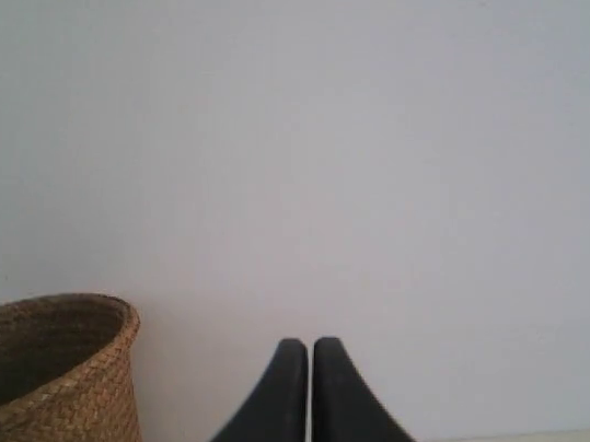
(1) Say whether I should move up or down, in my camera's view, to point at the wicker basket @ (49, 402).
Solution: Down.
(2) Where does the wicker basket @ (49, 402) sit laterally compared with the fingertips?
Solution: Left 20 cm.
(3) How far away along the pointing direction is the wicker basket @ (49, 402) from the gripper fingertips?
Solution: Roughly 24 cm.
